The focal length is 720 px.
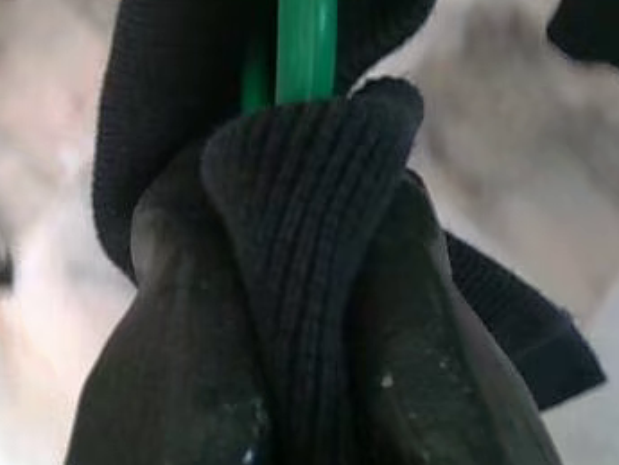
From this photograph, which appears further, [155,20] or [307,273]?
[155,20]

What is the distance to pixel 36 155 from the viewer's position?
2.651 ft

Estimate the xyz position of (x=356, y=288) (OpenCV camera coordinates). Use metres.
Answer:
(0.004, 0.005, 0.063)

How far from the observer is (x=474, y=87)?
87.0 centimetres

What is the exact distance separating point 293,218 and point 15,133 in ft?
2.76

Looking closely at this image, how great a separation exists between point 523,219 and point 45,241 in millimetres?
523

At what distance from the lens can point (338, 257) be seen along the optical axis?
62mm

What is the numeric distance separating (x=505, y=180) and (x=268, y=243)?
798 mm

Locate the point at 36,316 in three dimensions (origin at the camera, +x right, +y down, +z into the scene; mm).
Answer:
(-290, 91, 741)

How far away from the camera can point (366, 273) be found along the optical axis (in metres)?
0.06

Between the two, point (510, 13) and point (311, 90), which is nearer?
point (311, 90)

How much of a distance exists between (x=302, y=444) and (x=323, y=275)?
1.3 cm

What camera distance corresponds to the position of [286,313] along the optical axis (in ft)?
0.20

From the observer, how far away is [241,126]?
6.8 cm

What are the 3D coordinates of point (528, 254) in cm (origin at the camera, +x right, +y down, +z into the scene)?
(22.8, 2.2, 79.2)

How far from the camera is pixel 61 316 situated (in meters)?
0.74

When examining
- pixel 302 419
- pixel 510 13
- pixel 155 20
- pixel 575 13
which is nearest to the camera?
pixel 302 419

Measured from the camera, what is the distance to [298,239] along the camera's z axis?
0.06 m

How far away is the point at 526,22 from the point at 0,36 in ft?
2.19

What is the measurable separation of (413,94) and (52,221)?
2.491 ft

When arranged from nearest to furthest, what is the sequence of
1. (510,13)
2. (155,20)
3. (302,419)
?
(302,419), (155,20), (510,13)

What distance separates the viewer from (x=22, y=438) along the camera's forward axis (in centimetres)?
69.3

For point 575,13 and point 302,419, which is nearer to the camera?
point 302,419
